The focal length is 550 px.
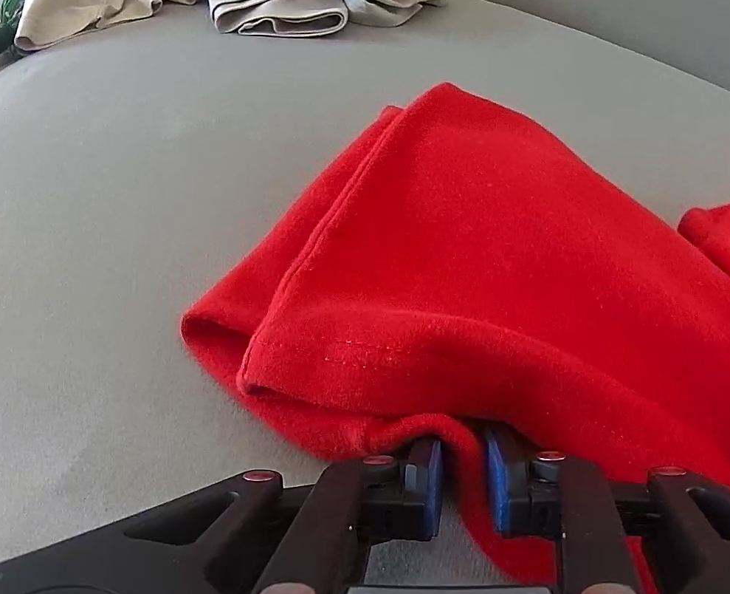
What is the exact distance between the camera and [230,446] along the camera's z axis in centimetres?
13.9

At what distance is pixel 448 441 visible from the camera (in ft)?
0.397

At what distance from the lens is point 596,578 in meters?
0.058

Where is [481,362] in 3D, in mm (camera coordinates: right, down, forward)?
(27, 15, 126)

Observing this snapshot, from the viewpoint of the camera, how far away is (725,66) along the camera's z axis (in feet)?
1.327

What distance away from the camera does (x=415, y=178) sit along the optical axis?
0.180 metres

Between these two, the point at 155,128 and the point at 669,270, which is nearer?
the point at 669,270

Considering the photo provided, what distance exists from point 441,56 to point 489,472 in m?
0.312

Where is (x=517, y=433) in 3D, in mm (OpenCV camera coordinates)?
(35, 32, 123)

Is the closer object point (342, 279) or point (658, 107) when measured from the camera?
point (342, 279)

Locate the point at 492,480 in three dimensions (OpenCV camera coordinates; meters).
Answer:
(0.026, 0.038, 0.107)

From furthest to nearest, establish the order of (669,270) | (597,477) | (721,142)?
(721,142)
(669,270)
(597,477)

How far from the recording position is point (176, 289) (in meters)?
0.179

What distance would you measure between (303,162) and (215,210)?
52 millimetres

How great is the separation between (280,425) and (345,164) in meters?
0.095

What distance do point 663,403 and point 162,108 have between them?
10.76 inches

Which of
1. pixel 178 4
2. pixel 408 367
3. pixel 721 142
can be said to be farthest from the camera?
pixel 178 4

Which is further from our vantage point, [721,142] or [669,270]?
[721,142]

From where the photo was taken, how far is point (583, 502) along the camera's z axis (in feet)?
0.261

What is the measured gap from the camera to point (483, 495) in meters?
0.117

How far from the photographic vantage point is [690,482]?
8.1 centimetres

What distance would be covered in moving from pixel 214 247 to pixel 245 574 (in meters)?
0.142

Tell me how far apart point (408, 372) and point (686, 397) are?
8.0 cm
